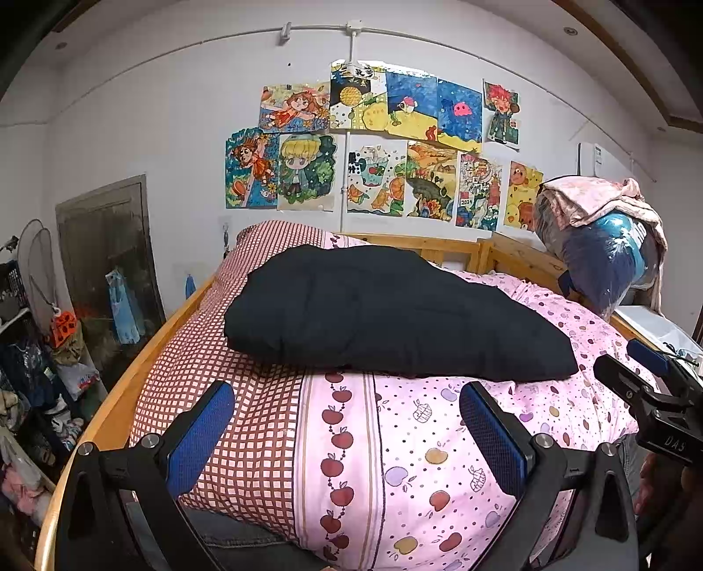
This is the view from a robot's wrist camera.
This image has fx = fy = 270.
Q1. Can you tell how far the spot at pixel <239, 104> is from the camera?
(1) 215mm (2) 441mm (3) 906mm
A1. 3

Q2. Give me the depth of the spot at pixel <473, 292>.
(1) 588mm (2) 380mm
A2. 2

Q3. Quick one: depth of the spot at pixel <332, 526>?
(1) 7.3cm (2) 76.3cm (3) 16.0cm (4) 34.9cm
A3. 3

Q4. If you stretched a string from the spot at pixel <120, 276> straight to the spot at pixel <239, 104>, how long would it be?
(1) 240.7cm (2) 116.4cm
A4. 2

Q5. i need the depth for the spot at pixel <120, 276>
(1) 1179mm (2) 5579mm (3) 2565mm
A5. 1

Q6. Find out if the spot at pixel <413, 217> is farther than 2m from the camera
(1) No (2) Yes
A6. 1

